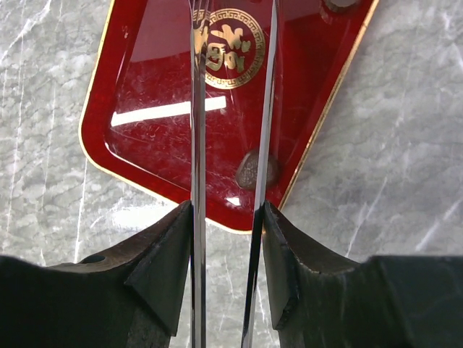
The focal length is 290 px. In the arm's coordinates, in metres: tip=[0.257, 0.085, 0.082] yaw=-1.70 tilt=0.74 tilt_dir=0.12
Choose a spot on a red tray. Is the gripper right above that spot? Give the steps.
Red tray: pixel (135, 133)
Spot straight below the gripper: (248, 185)
Offset right in the image ≈ -0.097 m
Offset up in the image ≈ 0.037 m
Image right, in the arm's axes = (cos(yaw), sin(yaw)) = (cos(-1.70), sin(-1.70)) = (-0.129, -0.992)
Image up, in the arm's axes = (-sin(yaw), cos(yaw)) = (0.992, -0.129)
Move = offset right × image right + offset up × image up = -0.097 × (-0.129, -0.992) + 0.037 × (0.992, -0.129) = (0.049, 0.091) m
Goal = tip + move = (0.257, 0.085) + (0.049, 0.091) = (0.306, 0.176) m
Length of the move = √(0.049² + 0.091²) = 0.103 m
Lined up (within 0.02 m)? 0.103 ≥ 0.02, so no
